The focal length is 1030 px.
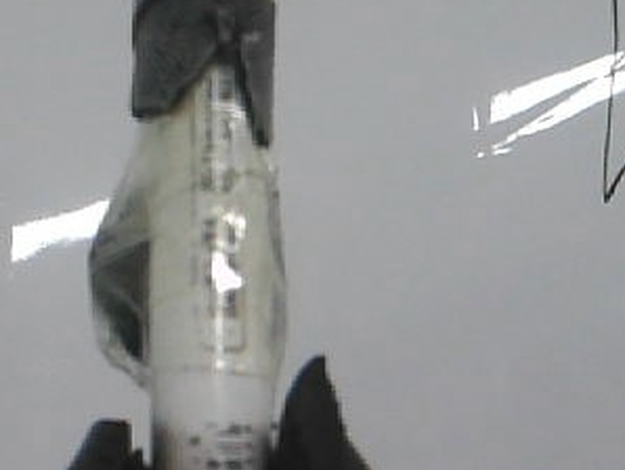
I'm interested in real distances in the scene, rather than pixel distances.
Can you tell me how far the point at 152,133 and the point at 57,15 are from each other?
25.0 cm

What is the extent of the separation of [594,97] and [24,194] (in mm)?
245

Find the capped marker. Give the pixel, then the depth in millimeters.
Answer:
[206, 332], 117 millimeters

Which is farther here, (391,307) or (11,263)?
(391,307)

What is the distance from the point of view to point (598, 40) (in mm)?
455

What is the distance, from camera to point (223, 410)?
11.5cm

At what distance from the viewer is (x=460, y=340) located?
41.8 centimetres

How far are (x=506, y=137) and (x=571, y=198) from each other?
3.8 centimetres

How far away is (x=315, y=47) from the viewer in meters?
0.41

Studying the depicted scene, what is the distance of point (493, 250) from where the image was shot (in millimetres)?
427

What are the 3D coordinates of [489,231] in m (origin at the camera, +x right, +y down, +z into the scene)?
(0.072, -0.001, 0.428)

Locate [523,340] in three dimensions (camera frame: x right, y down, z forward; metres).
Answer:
(0.085, 0.043, 0.428)

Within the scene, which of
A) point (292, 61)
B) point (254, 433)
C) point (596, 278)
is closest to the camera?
point (254, 433)

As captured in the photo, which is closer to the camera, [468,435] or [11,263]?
[11,263]

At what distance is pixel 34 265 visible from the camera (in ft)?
1.14

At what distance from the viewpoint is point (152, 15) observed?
5.29 inches

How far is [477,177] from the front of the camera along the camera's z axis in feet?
1.40
